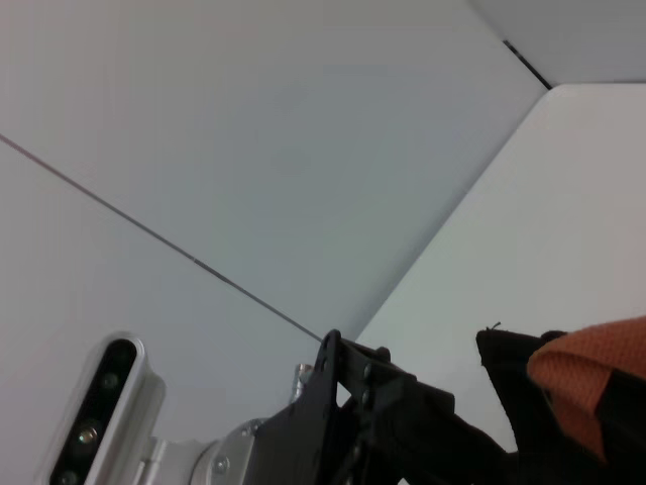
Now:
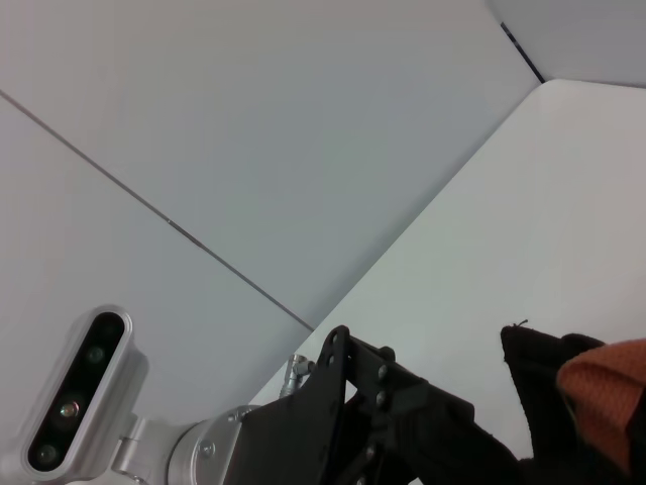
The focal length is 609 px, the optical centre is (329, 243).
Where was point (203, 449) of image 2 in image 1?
[217, 464]
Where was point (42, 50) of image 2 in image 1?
[63, 107]
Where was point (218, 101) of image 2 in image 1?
[231, 139]
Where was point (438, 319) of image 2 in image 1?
[462, 331]
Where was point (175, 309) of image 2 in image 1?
[206, 342]
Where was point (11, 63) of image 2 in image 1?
[36, 121]
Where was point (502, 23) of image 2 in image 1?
[501, 36]
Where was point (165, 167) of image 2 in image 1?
[186, 205]
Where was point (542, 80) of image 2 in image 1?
[549, 87]
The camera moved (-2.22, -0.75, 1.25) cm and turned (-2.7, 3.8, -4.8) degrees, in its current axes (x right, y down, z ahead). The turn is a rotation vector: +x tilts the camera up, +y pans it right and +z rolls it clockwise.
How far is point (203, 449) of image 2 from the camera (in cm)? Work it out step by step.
Same point in image 1: (217, 464)
Lens distortion: small
Corrected for the turn = (217, 464) rotated by (2.7, -3.8, 4.8) degrees = (160, 423)
Disparity in x = 160 - 203 = -43 px
Pixels from centre = 160 - 329 = -169 px
Depth = (focal length × move right - pixels from centre × move ahead) / disparity = (609 × (-2.22) - (-169) × 1.25) / (-43) = (-1351.98 - (-211.25)) / (-43) = -1140.73 / (-43) = 26.5 cm
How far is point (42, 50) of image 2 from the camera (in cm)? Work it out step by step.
Same point in image 1: (63, 107)
Lens distortion: small
Corrected for the turn = (63, 107) rotated by (2.7, -3.8, 4.8) degrees = (24, 47)
Disparity in x = 24 - 42 = -18 px
Pixels from centre = 24 - 329 = -305 px
Depth = (focal length × move right - pixels from centre × move ahead) / disparity = (609 × (-2.22) - (-305) × 1.25) / (-18) = (-1351.98 - (-381.25)) / (-18) = -970.73 / (-18) = 53.9 cm
